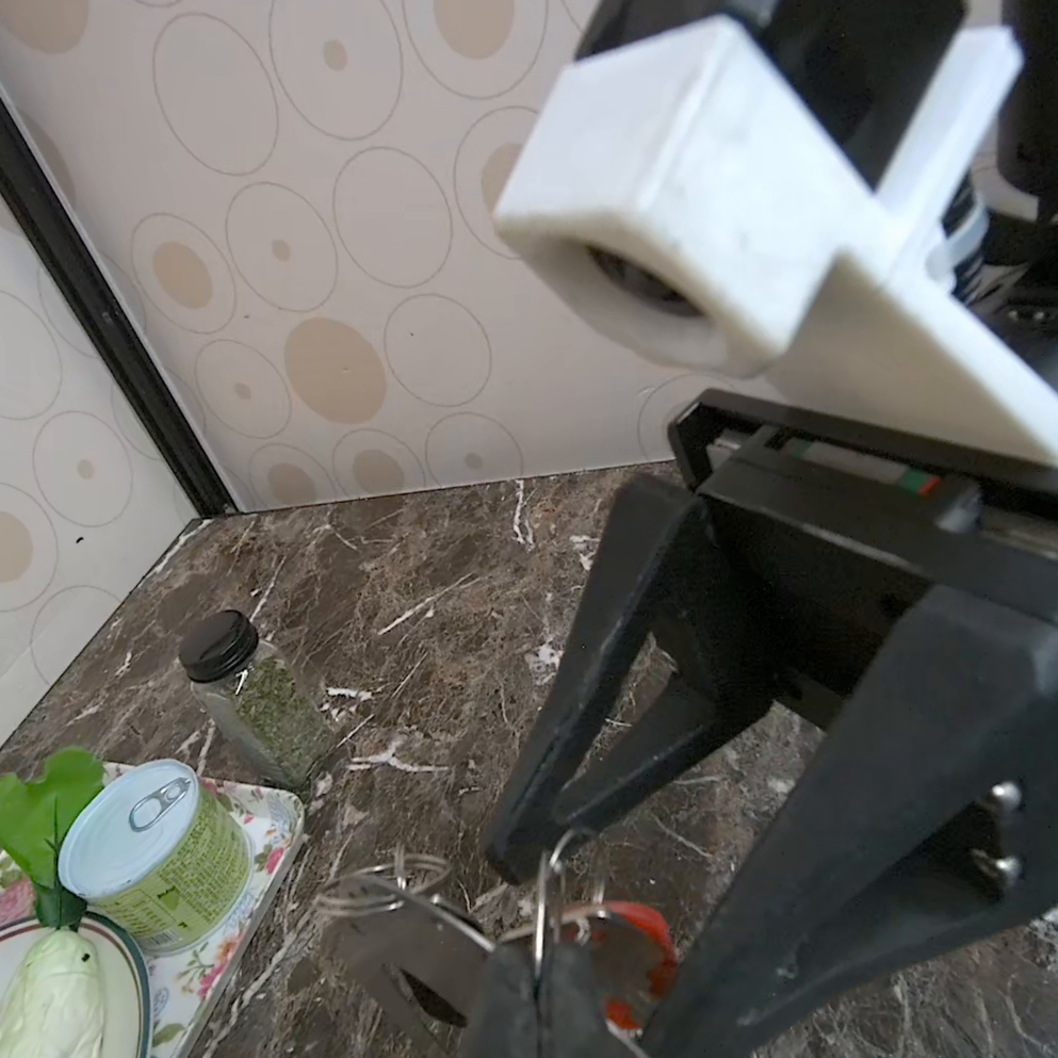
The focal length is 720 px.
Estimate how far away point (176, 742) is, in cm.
51.2
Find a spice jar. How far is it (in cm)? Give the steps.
Location: (254, 692)
Endpoints: (196, 628), (320, 771)
Apparent size = √((320 − 196)² + (771 − 628)²) = 189 px
Physical size ≈ 11.5 cm
Depth = focal length × physical size ÷ apparent size = 720 × 11.5 ÷ 189 = 43.8 cm
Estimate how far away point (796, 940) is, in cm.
10.4
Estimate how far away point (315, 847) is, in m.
0.412
